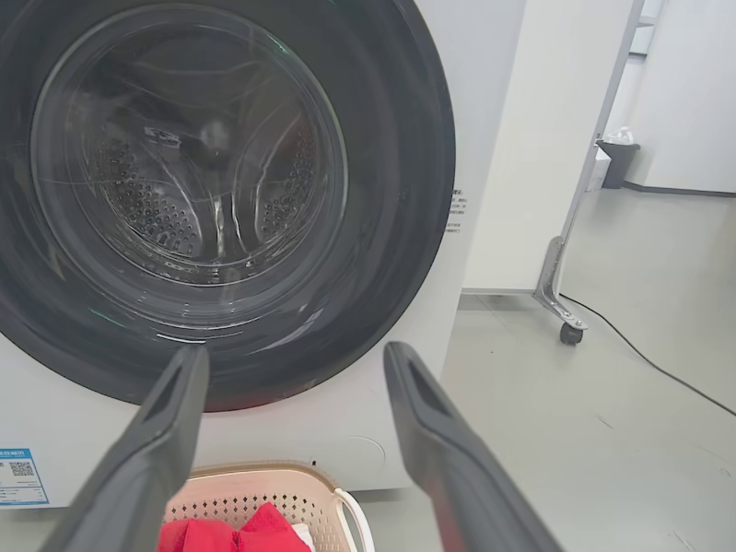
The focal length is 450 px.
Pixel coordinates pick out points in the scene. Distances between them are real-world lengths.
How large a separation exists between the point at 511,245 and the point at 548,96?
345 millimetres

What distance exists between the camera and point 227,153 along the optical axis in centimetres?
43.0

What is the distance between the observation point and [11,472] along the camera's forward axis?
463 millimetres

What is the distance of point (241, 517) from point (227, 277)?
0.928ft

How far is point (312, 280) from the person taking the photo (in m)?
0.461

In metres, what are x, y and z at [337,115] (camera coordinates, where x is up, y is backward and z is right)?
(0.140, -0.405, -0.027)

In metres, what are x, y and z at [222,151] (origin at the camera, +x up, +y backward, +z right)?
(0.121, -0.428, -0.140)

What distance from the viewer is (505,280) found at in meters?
1.243

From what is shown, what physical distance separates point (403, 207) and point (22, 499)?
581 millimetres

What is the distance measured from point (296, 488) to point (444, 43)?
18.42 inches

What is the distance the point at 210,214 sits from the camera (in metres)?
0.453

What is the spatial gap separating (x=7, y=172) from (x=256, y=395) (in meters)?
0.313

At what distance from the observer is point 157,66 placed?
14.85 inches

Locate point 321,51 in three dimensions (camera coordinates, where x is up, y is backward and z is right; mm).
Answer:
(182, -374, -38)

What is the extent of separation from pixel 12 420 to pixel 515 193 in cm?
109.1

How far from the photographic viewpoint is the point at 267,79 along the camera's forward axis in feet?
1.294

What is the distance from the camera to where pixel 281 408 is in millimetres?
532

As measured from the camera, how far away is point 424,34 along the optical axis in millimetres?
370
